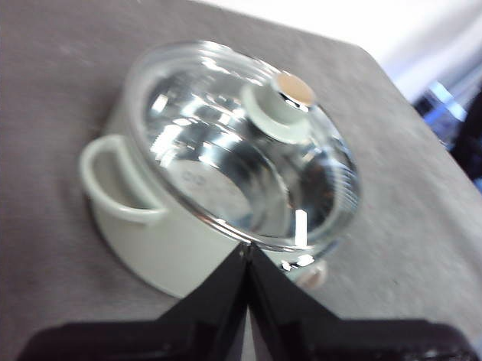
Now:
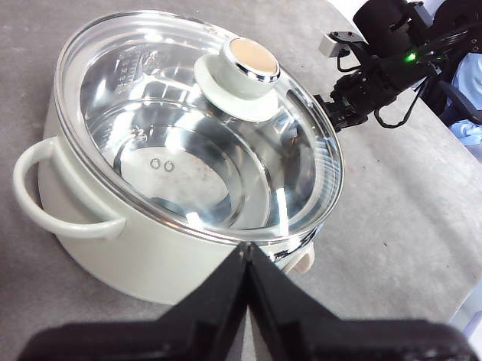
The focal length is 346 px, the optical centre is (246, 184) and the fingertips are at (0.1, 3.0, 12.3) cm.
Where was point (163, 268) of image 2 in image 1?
[189, 260]
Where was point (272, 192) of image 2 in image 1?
[292, 211]
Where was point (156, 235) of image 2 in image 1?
[190, 228]
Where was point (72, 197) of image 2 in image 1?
[123, 186]
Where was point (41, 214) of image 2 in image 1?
[101, 194]
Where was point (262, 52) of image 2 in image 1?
[302, 86]
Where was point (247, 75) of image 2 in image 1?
[287, 102]
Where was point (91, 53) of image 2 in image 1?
[158, 71]
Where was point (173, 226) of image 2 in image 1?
[206, 221]
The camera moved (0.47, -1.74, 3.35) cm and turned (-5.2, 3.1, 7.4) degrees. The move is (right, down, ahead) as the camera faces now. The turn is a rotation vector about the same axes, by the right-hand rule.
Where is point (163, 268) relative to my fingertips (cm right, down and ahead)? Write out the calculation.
In image 1: (189, 260)
Lens distortion: small
With the camera's turn undone = (189, 260) rotated by (5.2, -3.1, -7.4) degrees = (179, 236)
Shift in y = 236 - 268 = -32 px
Pixels from centre = 236 - 184 = 52 px
Depth = (focal length · move down - pixels from centre · move ahead) / shift = (346 · (-1.74) - 52 · 3.35) / (-32) = (-602.04 - 174.2) / (-32) = -776.24 / (-32) = 24.3 cm
Right of the camera = (x - centre x) · depth / focal length = (163 - 246) · 24.3 / 346 = -5.8 cm
Down from the camera = (y - centre y) · depth / focal length = (268 - 184) · 24.3 / 346 = 5.9 cm
Offset = (right, down, depth) - fingertips = (-5.8, 5.9, 24.3) - (0.1, 3.0, 12.3) = (-5.9, 2.9, 12.0) cm
Would the fingertips close on that exact spot? no
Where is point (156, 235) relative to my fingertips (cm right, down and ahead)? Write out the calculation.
In image 1: (190, 228)
Lens distortion: small
With the camera's turn undone = (190, 228) rotated by (5.2, -3.1, -7.4) degrees = (175, 205)
Shift in y = 205 - 235 = -30 px
Pixels from centre = 205 - 184 = 21 px
Depth = (focal length · move down - pixels from centre · move ahead) / shift = (346 · (-1.74) - 21 · 3.35) / (-30) = (-602.04 - 70.35) / (-30) = -672.39 / (-30) = 22.4 cm
Right of the camera = (x - centre x) · depth / focal length = (156 - 246) · 22.4 / 346 = -5.8 cm
Down from the camera = (y - centre y) · depth / focal length = (235 - 184) · 22.4 / 346 = 3.3 cm
Offset = (right, down, depth) - fingertips = (-5.8, 3.3, 22.4) - (0.1, 3.0, 12.3) = (-5.9, 0.3, 10.1) cm
Would the fingertips close on that exact spot? no
